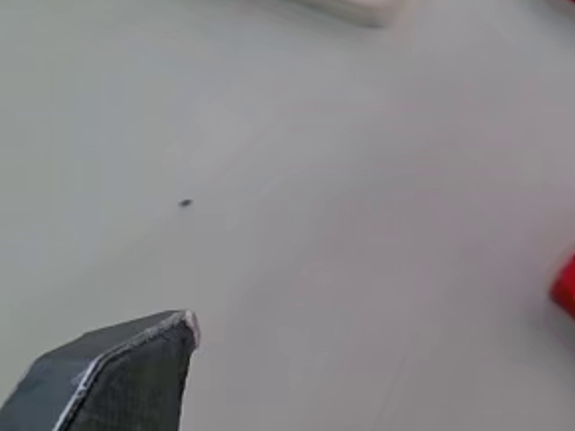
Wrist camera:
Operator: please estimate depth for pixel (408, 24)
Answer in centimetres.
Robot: 19.9 centimetres
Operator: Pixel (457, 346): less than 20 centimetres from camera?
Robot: yes
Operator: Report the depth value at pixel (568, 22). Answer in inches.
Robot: 7.5 inches
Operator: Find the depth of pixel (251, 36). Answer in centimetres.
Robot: 20.5 centimetres
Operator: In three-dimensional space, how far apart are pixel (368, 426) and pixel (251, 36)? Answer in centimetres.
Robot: 10.5 centimetres
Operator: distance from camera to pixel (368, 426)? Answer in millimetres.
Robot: 149 millimetres
